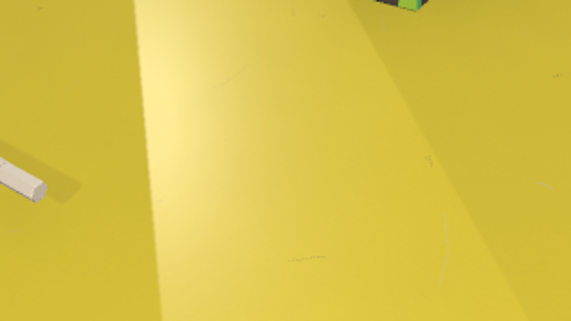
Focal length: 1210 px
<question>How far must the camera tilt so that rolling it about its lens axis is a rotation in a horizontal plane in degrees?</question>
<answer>55 deg</answer>
